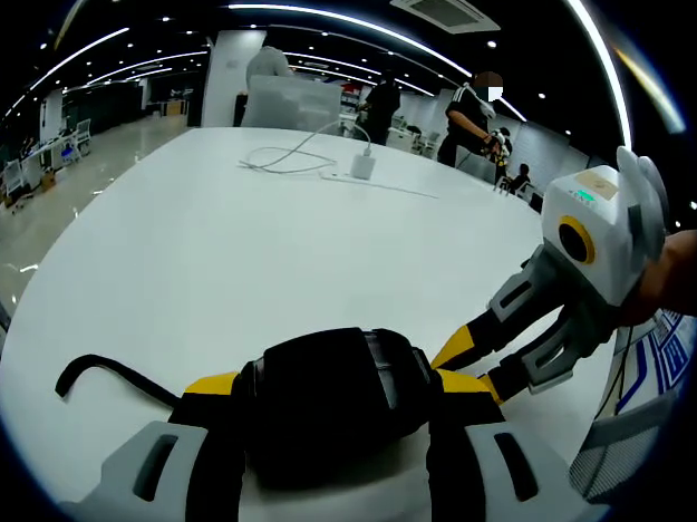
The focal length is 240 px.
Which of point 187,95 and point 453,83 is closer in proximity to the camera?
point 187,95

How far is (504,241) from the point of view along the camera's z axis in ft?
1.541

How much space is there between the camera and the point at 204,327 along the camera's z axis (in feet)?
0.486

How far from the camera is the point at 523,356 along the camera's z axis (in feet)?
0.359

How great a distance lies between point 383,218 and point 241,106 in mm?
4667

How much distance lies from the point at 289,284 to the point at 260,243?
0.067 metres

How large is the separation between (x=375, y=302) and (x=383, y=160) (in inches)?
25.30

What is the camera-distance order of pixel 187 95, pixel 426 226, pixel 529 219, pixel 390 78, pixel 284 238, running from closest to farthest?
pixel 284 238 → pixel 426 226 → pixel 529 219 → pixel 390 78 → pixel 187 95

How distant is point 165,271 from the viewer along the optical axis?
0.173 meters

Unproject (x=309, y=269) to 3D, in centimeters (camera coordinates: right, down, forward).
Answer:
(-3.8, 0.8, 22.9)

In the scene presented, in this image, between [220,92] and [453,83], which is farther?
[453,83]

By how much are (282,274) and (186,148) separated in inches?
21.16

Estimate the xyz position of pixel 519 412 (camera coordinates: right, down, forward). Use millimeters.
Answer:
(162, 141, 144)

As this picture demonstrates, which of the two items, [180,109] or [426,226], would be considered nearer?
[426,226]

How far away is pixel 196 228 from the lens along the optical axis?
0.762 feet

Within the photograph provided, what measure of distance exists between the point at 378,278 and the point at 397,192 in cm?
30.7

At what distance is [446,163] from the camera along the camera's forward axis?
4.326ft

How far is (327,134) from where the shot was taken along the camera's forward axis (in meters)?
0.978

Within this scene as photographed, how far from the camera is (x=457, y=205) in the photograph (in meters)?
0.555

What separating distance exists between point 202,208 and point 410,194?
418 millimetres

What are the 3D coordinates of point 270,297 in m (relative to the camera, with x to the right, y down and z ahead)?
(-0.066, 0.030, 0.189)

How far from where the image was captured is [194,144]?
0.502 m

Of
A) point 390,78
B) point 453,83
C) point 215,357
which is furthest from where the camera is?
point 453,83
